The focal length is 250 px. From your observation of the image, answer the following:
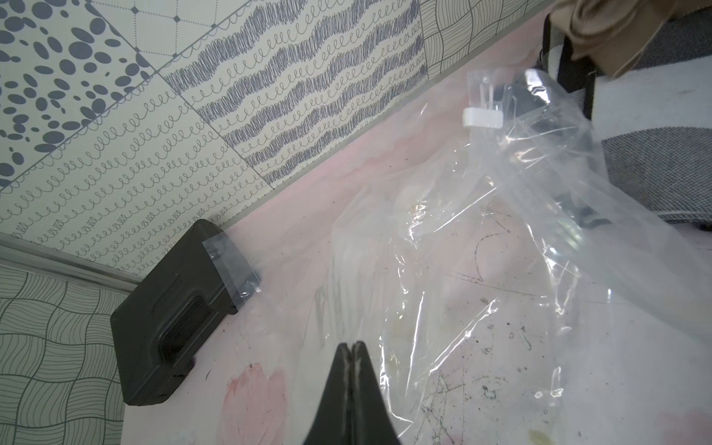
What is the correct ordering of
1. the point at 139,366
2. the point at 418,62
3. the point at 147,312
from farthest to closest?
1. the point at 418,62
2. the point at 147,312
3. the point at 139,366

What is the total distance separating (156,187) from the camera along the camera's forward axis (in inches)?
18.52

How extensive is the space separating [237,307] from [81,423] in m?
0.299

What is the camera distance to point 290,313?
39.2 centimetres

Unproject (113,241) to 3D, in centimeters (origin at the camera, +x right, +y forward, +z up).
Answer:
(-48.6, 50.8, -4.7)

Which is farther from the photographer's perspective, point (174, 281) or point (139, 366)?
point (174, 281)

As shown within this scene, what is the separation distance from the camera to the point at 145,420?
0.398 metres

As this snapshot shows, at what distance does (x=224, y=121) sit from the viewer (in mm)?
438

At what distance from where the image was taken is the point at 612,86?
10.76 inches

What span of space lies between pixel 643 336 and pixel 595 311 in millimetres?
36

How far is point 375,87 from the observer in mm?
506

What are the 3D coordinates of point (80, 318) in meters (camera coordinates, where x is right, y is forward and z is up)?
(-0.519, 0.477, -0.183)

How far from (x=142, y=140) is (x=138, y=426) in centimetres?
43.2

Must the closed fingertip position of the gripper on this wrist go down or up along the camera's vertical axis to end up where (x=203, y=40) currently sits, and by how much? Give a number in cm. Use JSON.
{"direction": "up", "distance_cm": 28.7}

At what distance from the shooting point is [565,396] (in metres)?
0.237

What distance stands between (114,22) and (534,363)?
0.614 m

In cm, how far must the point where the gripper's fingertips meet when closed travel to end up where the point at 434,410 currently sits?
24.4

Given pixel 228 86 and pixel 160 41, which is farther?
pixel 228 86

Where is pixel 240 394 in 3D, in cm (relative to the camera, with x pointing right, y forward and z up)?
(-16.0, 36.2, -24.1)

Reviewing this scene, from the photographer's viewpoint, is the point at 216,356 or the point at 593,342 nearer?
the point at 593,342

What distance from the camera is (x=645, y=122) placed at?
0.805 ft

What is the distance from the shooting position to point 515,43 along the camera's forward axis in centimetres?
48.1

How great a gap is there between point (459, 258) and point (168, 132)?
493mm

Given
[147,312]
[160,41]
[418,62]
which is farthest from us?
[418,62]

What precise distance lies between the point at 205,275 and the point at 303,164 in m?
0.283

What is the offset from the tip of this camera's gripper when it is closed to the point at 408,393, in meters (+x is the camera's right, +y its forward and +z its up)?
(0.065, 0.189, -0.139)

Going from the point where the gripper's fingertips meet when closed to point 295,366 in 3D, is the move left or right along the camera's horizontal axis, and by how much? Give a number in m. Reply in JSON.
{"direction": "left", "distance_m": 0.078}
